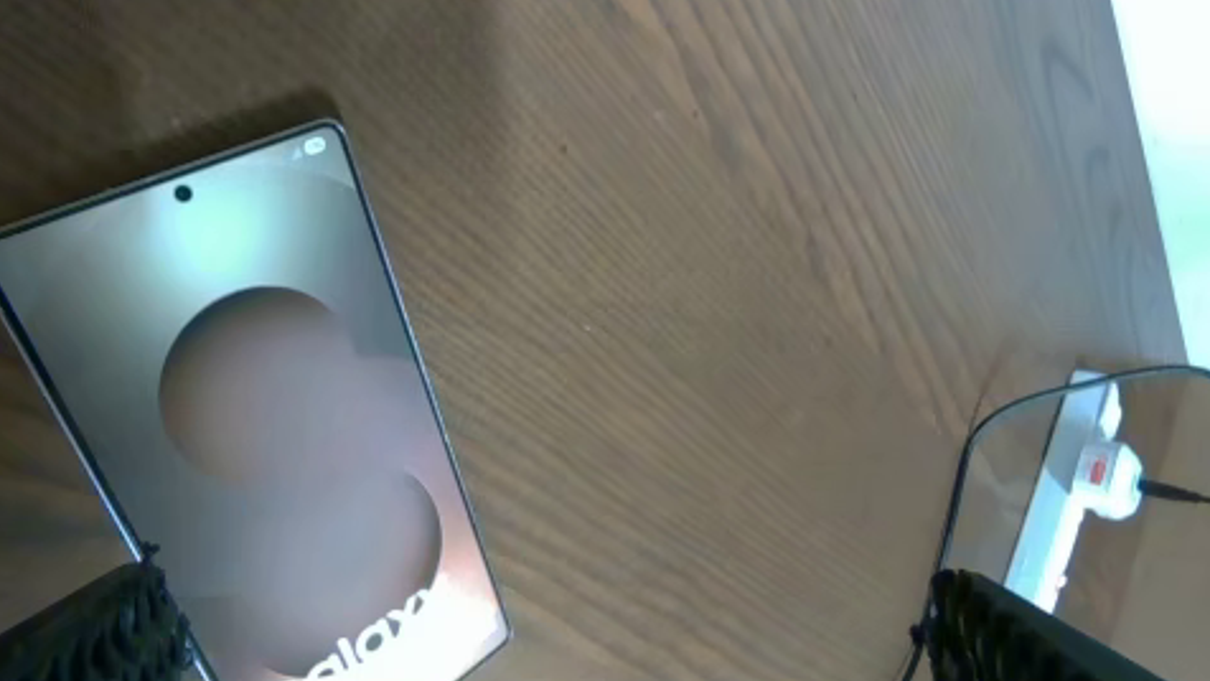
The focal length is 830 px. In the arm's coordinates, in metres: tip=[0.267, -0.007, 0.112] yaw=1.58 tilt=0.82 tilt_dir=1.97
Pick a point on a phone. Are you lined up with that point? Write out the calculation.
Phone: at (197, 298)
Spot straight below the gripper: (194, 414)
Offset right in the image ≈ 0.002 m
Offset up in the image ≈ 0.024 m
Image right, in the arm's axes = (cos(yaw), sin(yaw)) = (cos(1.58), sin(1.58)) = (-0.009, 1.000)
Image up, in the arm's axes = (-sin(yaw), cos(yaw)) = (-1.000, -0.009)
Move = offset right × image right + offset up × image up = 0.002 × (-0.009, 1.000) + 0.024 × (-1.000, -0.009) = (-0.024, 0.002) m
Goal = tip + move = (0.267, -0.007) + (-0.024, 0.002) = (0.243, -0.005) m
Distance to move = √((-0.024)² + 0.002²) = 0.024 m
Lined up (within 0.02 m)? 0.024 ≥ 0.02, so no
